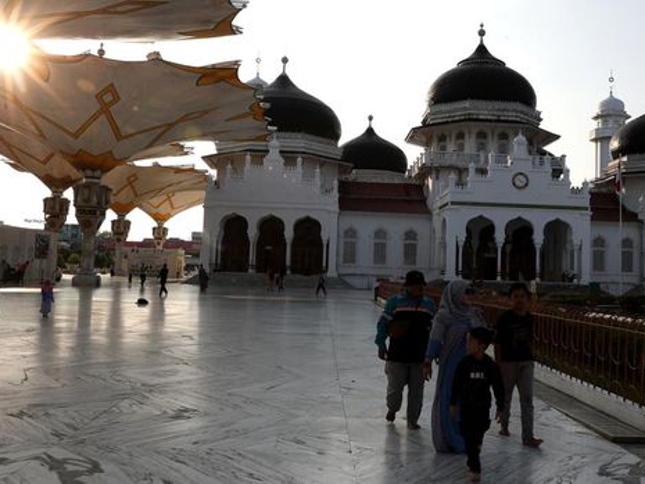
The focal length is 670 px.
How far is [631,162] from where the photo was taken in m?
46.7

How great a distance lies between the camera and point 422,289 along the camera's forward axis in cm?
607

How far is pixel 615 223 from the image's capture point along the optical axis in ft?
138

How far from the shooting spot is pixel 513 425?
645cm

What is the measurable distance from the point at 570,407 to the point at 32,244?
40.1 metres

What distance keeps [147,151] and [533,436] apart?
34.3 metres

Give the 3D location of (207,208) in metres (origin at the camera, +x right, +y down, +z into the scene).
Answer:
(-6.92, -2.00, 40.66)

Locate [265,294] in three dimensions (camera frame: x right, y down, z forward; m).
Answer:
(-2.57, 2.39, 30.47)

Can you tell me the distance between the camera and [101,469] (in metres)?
4.67

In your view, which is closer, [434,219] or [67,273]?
[434,219]

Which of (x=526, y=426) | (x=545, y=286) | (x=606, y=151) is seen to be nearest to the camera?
(x=526, y=426)

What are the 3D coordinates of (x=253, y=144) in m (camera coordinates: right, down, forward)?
(-4.70, -6.60, 45.76)

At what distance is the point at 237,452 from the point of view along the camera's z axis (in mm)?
5144

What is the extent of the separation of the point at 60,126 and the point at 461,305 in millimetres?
27464

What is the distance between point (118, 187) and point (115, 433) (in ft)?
150

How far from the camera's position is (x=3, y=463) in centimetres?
471

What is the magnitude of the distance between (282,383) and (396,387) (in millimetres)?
2215

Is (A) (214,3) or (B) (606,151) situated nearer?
(A) (214,3)

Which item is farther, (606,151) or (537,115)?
(606,151)

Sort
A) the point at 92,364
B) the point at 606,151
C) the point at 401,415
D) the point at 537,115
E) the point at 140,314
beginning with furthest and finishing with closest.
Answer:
the point at 606,151
the point at 537,115
the point at 140,314
the point at 92,364
the point at 401,415

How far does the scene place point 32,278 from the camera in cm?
4112

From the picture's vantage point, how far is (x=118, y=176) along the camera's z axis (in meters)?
47.7

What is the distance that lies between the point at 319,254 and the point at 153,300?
18.7 meters
